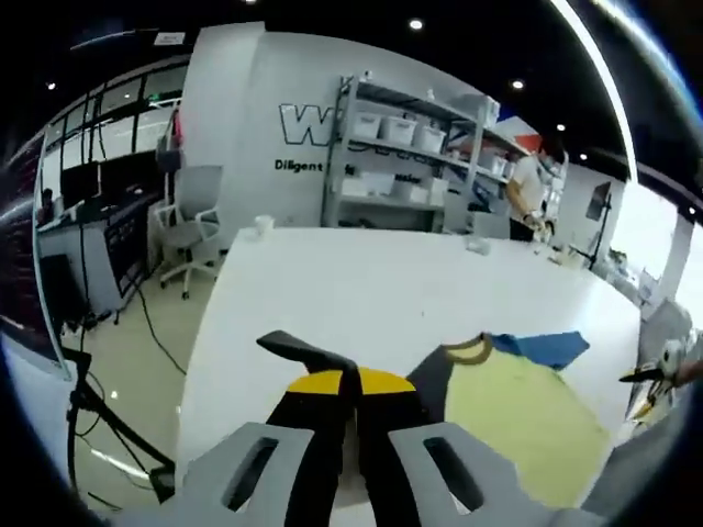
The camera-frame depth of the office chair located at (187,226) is 5.2 ft.
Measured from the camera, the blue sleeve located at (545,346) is 1.4 ft away.
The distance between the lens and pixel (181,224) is 5.3 ft.
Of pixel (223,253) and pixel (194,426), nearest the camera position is pixel (194,426).
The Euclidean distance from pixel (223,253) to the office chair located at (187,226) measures 2.7 ft.
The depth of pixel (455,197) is 7.1 ft.
